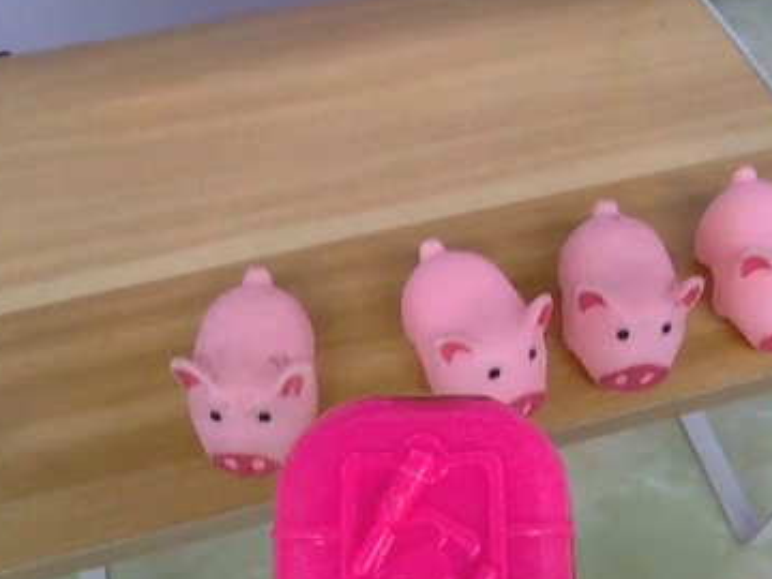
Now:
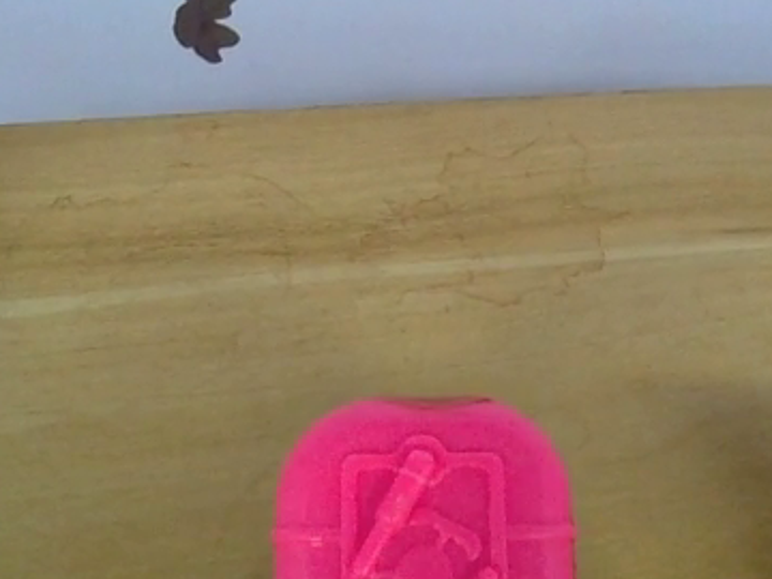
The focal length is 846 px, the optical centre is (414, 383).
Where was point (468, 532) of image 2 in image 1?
moved
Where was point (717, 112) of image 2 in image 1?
out of view
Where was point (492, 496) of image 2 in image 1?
moved
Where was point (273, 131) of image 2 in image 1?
out of view
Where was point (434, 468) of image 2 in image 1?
moved
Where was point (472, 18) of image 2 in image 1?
out of view
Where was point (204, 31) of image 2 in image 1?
out of view
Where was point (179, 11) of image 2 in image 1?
out of view
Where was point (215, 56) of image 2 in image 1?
out of view
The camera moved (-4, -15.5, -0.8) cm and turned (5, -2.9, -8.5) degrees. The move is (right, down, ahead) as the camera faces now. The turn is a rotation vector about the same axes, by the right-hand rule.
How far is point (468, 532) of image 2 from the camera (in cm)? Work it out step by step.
Match in image 1: it moved, so can't triangulate
Estimated depth ≈ 6.7 cm
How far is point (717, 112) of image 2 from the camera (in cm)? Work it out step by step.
Match in image 1: out of view, so can't triangulate
Estimated depth ≈ 19.4 cm
